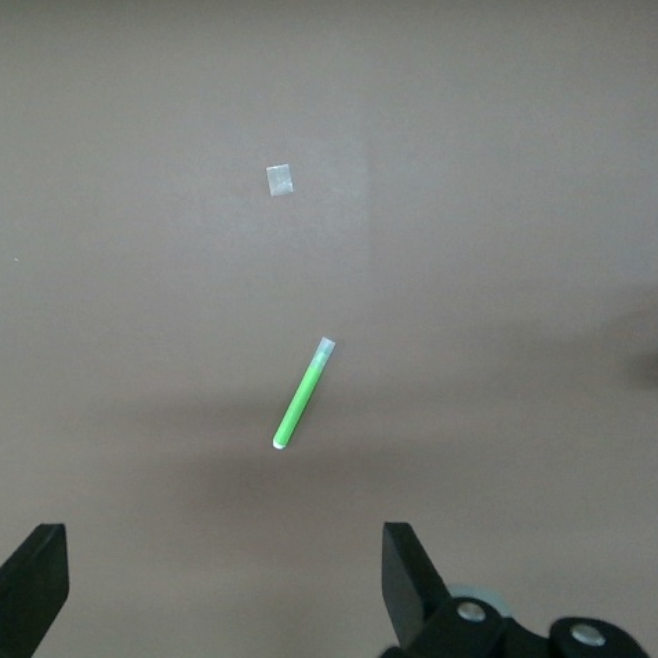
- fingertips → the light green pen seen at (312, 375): 41 cm
